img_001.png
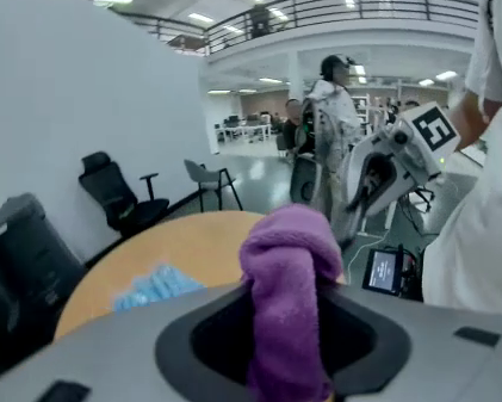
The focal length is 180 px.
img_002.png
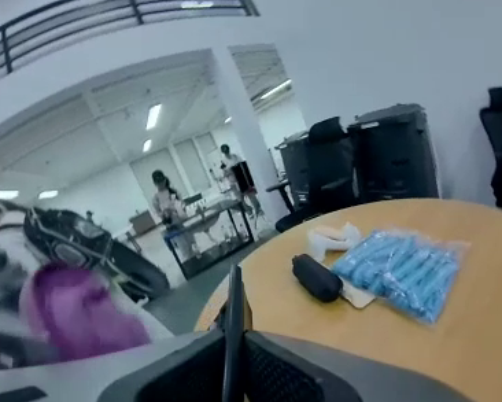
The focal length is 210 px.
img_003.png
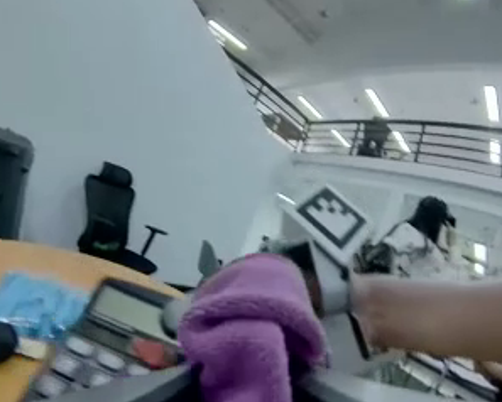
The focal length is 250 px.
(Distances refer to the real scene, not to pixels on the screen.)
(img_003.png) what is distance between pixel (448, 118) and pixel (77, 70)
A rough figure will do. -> ~6227 mm
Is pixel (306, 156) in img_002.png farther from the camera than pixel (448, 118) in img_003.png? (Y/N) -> N
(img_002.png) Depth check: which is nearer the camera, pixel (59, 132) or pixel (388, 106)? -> Pixel (388, 106)
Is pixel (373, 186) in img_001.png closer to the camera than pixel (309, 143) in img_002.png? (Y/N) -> Y
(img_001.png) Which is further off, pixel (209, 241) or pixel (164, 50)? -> Pixel (164, 50)
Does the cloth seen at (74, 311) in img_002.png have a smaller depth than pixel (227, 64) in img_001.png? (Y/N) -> Y
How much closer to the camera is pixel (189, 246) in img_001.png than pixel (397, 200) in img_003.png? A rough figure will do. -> 2769 mm
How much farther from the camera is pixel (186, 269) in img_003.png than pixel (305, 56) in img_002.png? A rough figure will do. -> 565 mm
